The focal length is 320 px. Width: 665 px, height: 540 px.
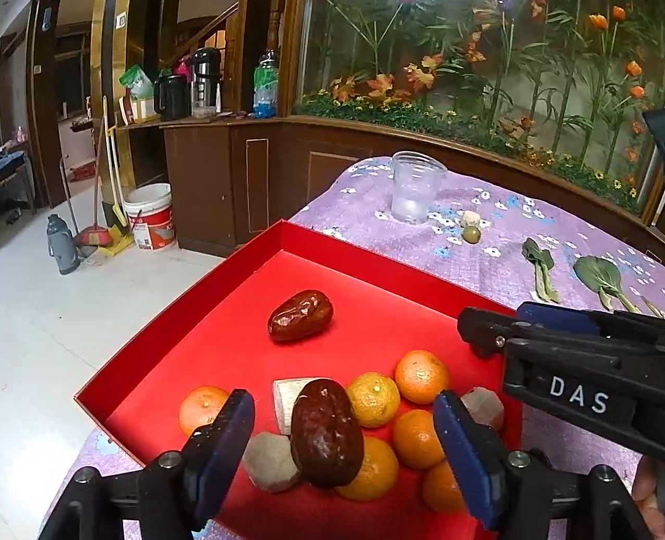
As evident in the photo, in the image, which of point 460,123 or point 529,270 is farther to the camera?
point 460,123

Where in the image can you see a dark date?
(328, 440)

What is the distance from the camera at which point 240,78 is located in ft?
4.16

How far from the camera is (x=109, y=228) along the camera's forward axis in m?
1.74

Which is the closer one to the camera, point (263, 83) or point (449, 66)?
point (449, 66)

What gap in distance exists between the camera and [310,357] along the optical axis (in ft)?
0.70

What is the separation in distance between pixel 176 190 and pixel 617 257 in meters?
1.81

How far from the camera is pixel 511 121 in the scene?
1122 mm

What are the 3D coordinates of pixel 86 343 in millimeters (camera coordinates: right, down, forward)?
(-1109, 286, 1092)

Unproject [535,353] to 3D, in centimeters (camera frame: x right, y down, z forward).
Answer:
(6.2, 2.4, 8.1)

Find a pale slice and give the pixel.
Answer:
(291, 402)

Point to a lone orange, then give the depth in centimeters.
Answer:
(200,409), 14.4 centimeters

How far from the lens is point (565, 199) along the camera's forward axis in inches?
43.58

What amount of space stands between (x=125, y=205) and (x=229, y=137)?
0.82 metres

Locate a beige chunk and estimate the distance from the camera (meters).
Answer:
[271,461], 0.123 meters

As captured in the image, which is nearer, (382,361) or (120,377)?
(120,377)

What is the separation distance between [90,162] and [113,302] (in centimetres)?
274.7

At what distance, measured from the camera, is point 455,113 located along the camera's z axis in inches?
47.02

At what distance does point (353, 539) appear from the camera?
11.8 centimetres

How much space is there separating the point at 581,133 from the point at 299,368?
156.6 cm

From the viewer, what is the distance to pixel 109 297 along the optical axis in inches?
52.97
